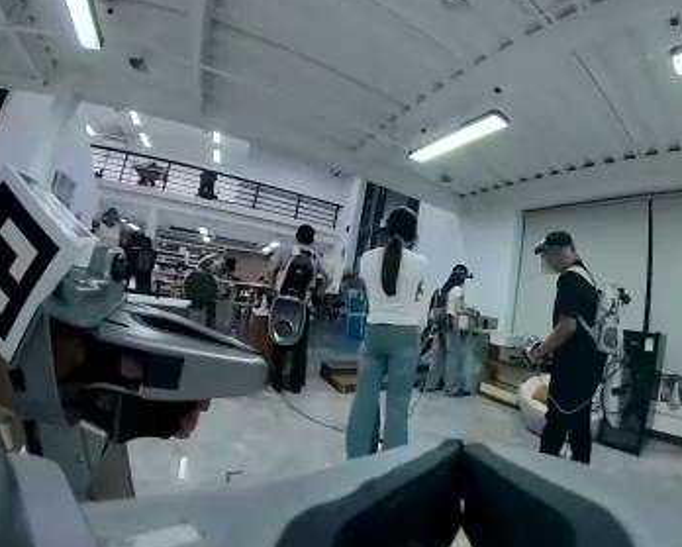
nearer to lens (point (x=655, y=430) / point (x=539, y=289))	point (x=655, y=430)
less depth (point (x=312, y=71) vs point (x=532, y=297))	point (x=312, y=71)
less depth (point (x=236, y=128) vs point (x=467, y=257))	point (x=236, y=128)
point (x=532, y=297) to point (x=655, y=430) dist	8 feet
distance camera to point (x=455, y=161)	12 feet
